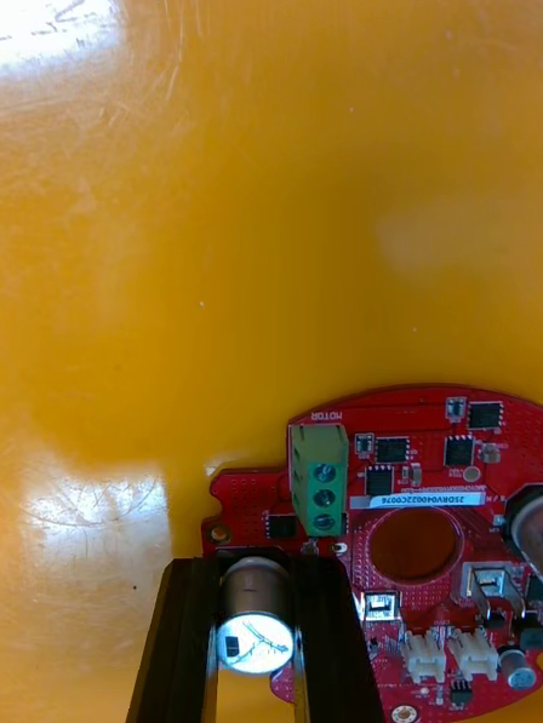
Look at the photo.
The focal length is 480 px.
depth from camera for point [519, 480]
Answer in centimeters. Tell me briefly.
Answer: The range from the camera to point [519, 480] is 10.3 centimeters.
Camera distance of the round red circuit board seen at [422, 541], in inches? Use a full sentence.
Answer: The range from the camera to the round red circuit board seen at [422, 541] is 4.2 inches.
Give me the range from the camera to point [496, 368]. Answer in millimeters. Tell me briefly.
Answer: Measured from the camera, point [496, 368] is 102 millimeters away.
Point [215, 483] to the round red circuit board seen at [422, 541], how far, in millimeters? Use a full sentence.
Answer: Measured in 3D, the distance from point [215, 483] to the round red circuit board seen at [422, 541] is 48 millimeters.
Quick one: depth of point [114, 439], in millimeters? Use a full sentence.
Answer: Relative to the camera, point [114, 439] sits at a depth of 94 millimeters.
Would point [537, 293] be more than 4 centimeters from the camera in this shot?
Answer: Yes.
